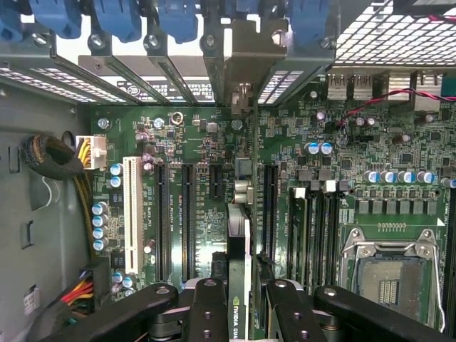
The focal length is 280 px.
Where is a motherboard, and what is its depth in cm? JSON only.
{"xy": [344, 203], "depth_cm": 21.4}
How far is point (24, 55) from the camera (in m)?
0.101
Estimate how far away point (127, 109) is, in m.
0.210
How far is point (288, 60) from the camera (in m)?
0.102
